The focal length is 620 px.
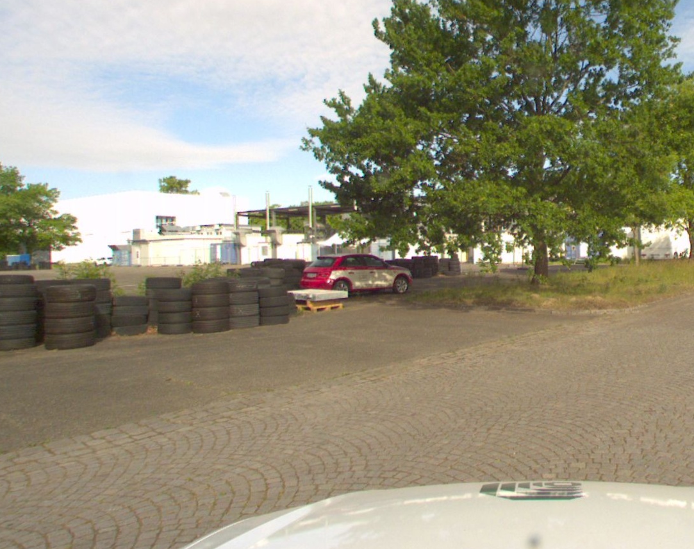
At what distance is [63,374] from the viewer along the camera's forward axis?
916cm

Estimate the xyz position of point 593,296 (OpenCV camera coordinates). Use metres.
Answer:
(6.31, 0.59, 15.07)

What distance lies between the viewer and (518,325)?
12.2m

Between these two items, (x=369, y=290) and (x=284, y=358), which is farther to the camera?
(x=369, y=290)

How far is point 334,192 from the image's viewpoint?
18.4m

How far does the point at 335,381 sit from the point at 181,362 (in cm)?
277

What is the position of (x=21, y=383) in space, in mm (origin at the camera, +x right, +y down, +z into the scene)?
(-3542, 1209, 8593)

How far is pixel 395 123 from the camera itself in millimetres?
14795

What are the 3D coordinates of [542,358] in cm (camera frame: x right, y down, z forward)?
(273, 118, 838)

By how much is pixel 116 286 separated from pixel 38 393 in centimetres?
670

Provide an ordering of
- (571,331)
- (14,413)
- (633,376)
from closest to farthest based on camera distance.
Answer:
1. (633,376)
2. (14,413)
3. (571,331)

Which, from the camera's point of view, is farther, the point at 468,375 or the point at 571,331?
the point at 571,331

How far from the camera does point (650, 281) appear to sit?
65.0 feet

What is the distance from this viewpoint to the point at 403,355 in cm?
935

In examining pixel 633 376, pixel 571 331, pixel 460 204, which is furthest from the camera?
pixel 460 204

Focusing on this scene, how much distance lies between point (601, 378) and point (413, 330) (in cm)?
558

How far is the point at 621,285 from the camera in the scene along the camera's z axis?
755 inches

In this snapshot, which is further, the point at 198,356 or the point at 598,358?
the point at 198,356

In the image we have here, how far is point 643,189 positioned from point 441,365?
9.10 meters

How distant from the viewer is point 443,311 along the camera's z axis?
1561 centimetres

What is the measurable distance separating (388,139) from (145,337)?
665cm

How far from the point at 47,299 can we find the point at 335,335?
4.56 metres

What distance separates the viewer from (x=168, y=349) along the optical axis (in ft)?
36.7
